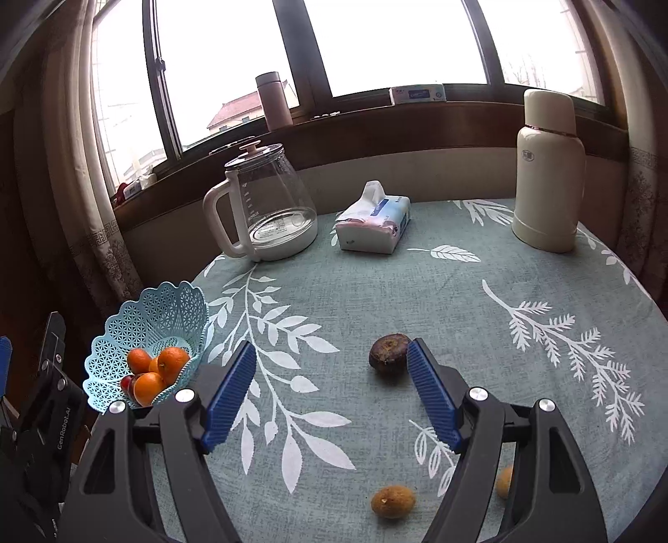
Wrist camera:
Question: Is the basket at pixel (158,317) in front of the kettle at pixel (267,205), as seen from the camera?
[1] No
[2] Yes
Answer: 2

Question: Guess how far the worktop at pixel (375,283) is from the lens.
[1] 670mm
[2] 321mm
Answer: 2

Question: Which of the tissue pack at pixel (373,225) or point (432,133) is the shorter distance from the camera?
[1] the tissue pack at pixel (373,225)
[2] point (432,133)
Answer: 1

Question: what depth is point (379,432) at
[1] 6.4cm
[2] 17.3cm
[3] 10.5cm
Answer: 2

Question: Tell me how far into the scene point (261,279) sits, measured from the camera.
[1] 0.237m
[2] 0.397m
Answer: 2

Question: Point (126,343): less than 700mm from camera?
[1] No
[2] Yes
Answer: 2

